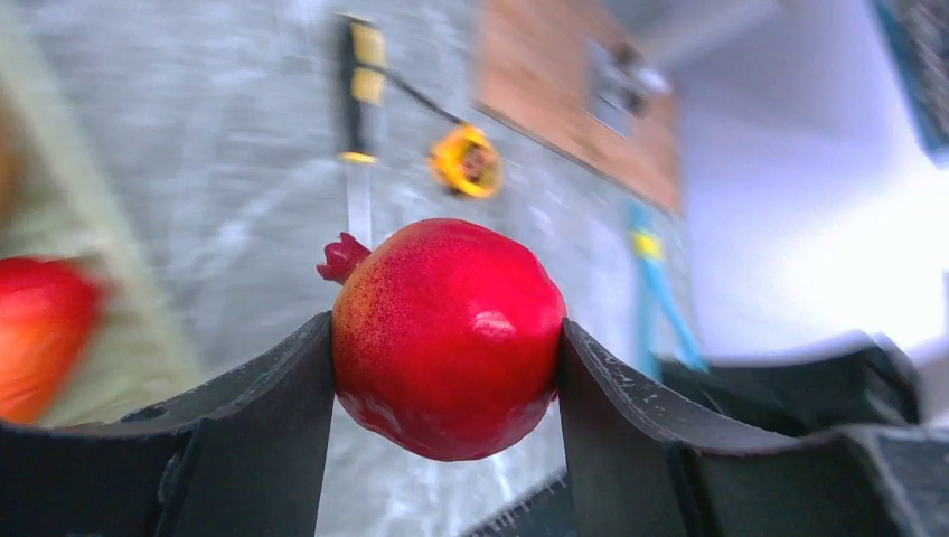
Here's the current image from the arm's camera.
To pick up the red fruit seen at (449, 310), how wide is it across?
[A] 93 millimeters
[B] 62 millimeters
B
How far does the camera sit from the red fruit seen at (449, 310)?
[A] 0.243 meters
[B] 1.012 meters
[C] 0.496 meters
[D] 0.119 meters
D
